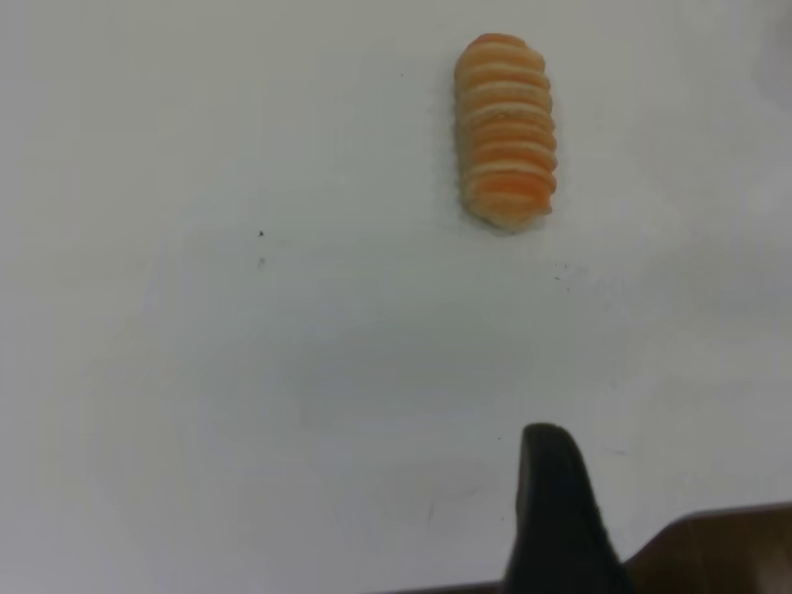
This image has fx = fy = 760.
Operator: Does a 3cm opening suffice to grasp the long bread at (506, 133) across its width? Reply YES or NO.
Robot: NO
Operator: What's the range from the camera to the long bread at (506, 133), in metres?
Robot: 0.474
